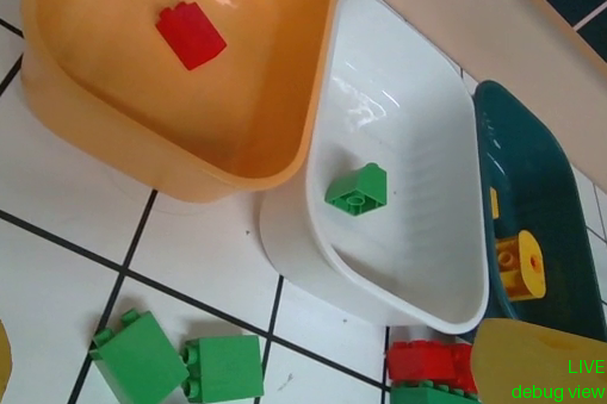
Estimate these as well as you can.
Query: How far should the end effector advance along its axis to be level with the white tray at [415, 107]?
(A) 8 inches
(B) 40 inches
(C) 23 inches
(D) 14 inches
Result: D
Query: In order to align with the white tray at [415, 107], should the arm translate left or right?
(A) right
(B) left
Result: A
